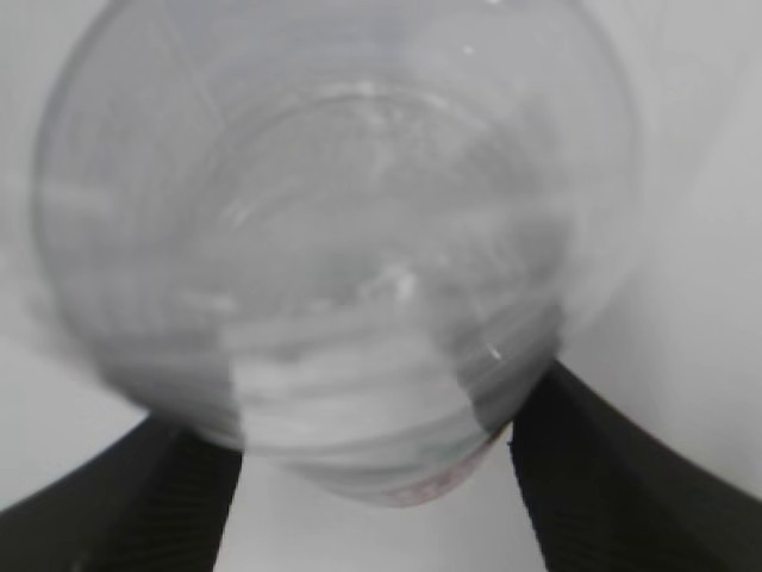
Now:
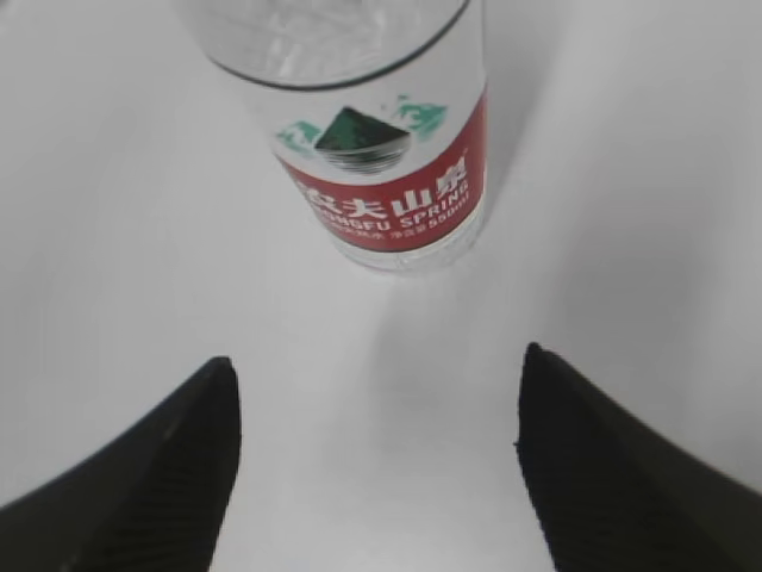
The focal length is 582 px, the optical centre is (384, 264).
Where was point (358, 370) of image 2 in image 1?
hidden
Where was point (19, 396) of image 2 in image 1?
out of view
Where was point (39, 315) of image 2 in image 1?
out of view
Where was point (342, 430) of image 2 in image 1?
out of view
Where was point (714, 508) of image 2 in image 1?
on the gripper
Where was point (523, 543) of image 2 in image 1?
out of view
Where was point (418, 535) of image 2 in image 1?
out of view
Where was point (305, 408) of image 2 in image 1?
out of view
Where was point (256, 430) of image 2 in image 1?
out of view
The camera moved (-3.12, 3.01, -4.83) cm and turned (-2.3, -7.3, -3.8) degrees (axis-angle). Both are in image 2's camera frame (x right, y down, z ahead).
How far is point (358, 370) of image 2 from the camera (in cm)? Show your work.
Same point in image 1: hidden, so can't triangulate
Estimated depth ≈ 22.2 cm
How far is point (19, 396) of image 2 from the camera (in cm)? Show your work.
Same point in image 1: out of view, so can't triangulate
Estimated depth ≈ 24.3 cm
